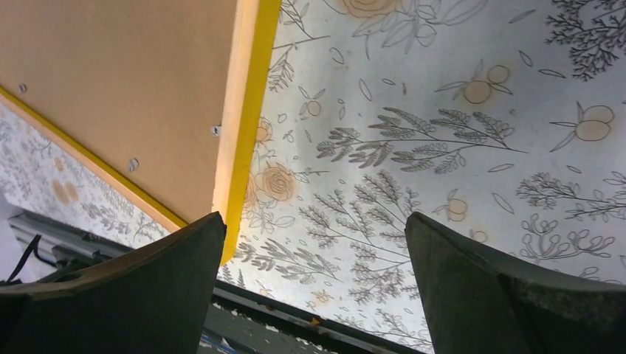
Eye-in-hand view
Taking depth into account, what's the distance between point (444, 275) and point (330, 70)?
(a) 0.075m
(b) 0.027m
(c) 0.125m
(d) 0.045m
c
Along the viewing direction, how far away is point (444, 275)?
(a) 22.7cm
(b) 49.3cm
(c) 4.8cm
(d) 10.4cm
d
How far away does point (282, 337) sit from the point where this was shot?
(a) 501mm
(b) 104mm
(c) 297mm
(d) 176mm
c
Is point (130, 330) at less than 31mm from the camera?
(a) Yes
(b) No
b
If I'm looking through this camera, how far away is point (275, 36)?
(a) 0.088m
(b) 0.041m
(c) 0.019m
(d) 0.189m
d
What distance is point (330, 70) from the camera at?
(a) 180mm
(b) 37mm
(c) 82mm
a
